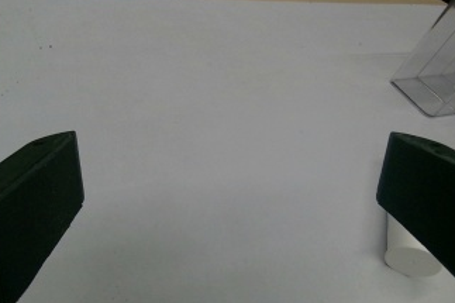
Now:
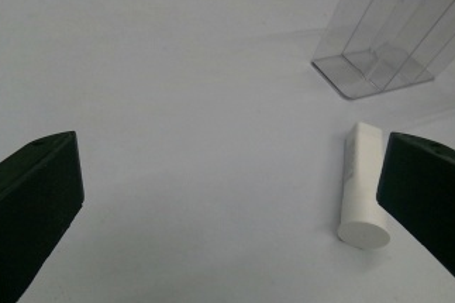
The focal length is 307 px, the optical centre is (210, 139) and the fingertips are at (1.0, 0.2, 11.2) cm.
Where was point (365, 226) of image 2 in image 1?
[416, 252]
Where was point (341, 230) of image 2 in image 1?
[389, 255]
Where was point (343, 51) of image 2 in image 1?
[418, 74]
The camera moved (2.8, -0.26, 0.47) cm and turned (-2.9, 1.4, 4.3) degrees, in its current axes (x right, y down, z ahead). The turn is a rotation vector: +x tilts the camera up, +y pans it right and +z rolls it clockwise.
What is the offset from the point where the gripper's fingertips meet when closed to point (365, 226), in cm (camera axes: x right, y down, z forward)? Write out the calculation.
In image 1: (416, 252)
Lens distortion: small
With the camera's turn undone = (416, 252) rotated by (2.9, -1.4, -4.3) degrees = (409, 218)
Disparity in x = 409 − 365 = 44 px
Pixels from centre = 409 − 210 = 199 px
Depth = (focal length × move right − pixels from centre × move ahead) ÷ disparity = (307 × 2.8 − 199 × 0.47) ÷ 44 = (859.6 − 93.53) ÷ 44 = 766.07 ÷ 44 = 17.4 cm
Right of the camera = (x − centre x) × depth ÷ focal length = (365 − 210) × 17.4 ÷ 307 = 8.8 cm
Down from the camera = (y − centre y) × depth ÷ focal length = (226 − 139) × 17.4 ÷ 307 = 4.9 cm
From the fingertips = (right, down, depth) − fingertips = (8.8, 4.9, 17.4) − (1.0, 0.2, 11.2) = (7.8, 4.7, 6.2) cm
Between the fingers? no
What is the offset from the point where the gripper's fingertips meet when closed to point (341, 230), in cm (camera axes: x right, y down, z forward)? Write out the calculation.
In image 1: (389, 255)
Lens distortion: small
With the camera's turn undone = (389, 255) rotated by (2.9, -1.4, -4.3) degrees = (384, 223)
Disparity in x = 384 − 341 = 43 px
Pixels from centre = 384 − 210 = 174 px
Depth = (focal length × move right − pixels from centre × move ahead) ÷ disparity = (307 × 2.8 − 174 × 0.47) ÷ 43 = (859.6 − 81.78) ÷ 43 = 777.82 ÷ 43 = 18.1 cm
Right of the camera = (x − centre x) × depth ÷ focal length = (341 − 210) × 18.1 ÷ 307 = 7.7 cm
Down from the camera = (y − centre y) × depth ÷ focal length = (230 − 139) × 18.1 ÷ 307 = 5.4 cm
From the fingertips = (right, down, depth) − fingertips = (7.7, 5.4, 18.1) − (1.0, 0.2, 11.2) = (6.7, 5.2, 6.9) cm
Between the fingers? no
